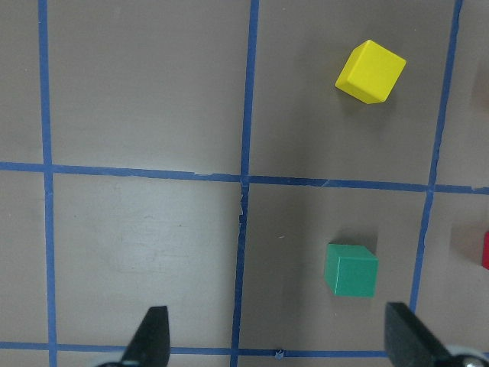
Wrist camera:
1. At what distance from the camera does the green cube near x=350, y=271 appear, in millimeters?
419 mm
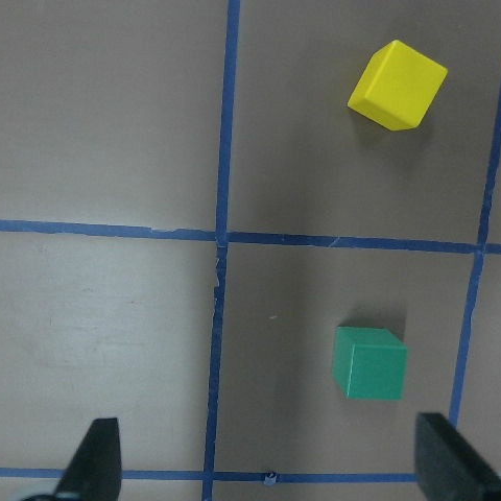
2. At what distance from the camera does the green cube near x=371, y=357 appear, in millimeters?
412 mm
